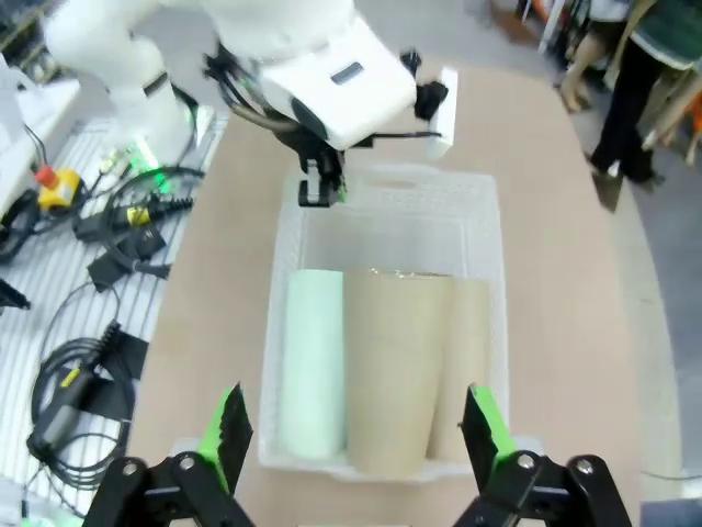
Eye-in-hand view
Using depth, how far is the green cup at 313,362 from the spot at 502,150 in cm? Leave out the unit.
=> 44.5
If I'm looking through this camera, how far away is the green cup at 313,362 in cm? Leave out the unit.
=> 31.7
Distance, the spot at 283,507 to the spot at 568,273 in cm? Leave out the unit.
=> 43.6
